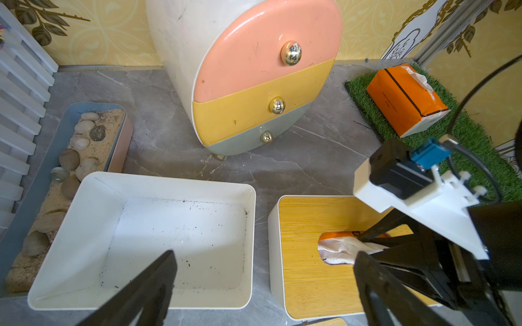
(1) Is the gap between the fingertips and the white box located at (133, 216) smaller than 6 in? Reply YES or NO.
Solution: NO
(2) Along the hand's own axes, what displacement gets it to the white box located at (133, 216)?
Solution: left 8.2 in, down 4.8 in and forward 6.2 in
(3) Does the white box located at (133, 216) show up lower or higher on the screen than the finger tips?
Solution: higher
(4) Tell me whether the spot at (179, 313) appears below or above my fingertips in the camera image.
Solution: below
